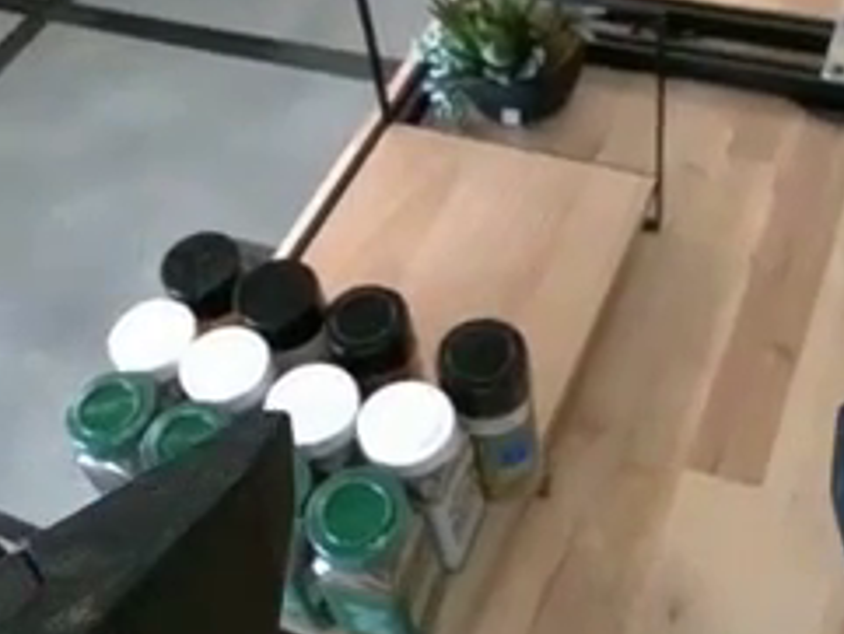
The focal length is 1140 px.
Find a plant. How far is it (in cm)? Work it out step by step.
Position in the image: (499, 36)
Endpoints: (424, 66), (582, 10)
Apparent size = √((582 − 424)² + (66 − 10)²) = 168 px
True size ≈ 12.1 cm
Depth = focal length × true size ÷ apparent size = 1140 × 12.1 ÷ 168 = 82.1 cm
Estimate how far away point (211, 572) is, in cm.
8.1
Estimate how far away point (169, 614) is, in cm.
7.4
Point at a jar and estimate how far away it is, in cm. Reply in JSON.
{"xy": [414, 443], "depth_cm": 50.9}
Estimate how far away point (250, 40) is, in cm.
231.9
